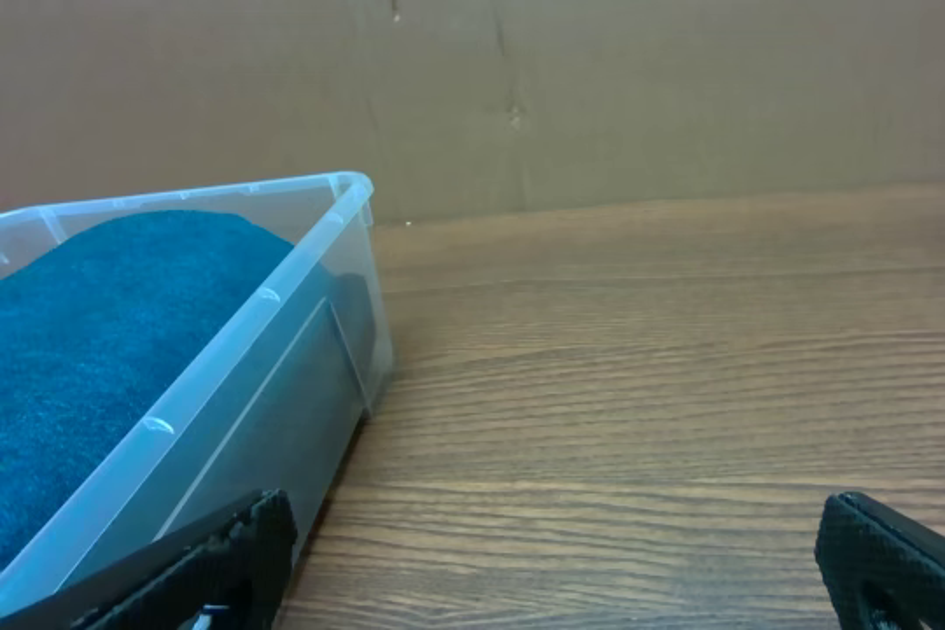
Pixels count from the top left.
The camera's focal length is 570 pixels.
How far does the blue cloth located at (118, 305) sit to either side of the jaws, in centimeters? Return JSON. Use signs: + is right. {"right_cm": -20.7}
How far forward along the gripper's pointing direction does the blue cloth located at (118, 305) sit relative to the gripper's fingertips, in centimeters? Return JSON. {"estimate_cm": 16.9}
